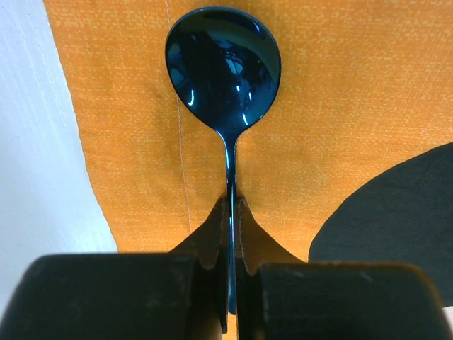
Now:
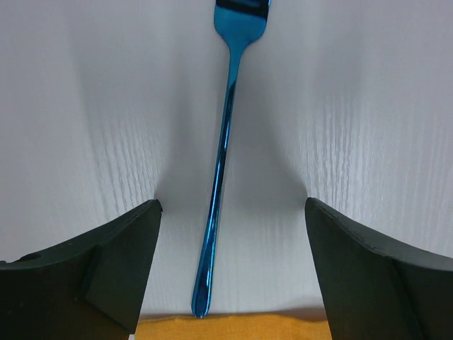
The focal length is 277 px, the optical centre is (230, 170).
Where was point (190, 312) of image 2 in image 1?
out of view
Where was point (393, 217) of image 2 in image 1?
out of view
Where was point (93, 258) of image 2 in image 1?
on the gripper
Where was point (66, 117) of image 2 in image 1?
out of view
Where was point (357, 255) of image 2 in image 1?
on the gripper
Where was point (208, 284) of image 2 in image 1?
out of view
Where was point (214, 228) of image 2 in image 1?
out of view
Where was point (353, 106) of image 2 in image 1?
out of view
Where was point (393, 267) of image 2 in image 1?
on the gripper
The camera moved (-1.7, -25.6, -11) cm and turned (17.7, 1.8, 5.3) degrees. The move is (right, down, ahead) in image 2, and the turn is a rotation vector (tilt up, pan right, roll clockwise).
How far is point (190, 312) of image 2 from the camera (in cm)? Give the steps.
Match in image 1: out of view, so can't triangulate
Depth by eye ≈ 17.0 cm
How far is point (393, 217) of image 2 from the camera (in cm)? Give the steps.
Match in image 1: out of view, so can't triangulate
Depth by eye ≈ 15.0 cm
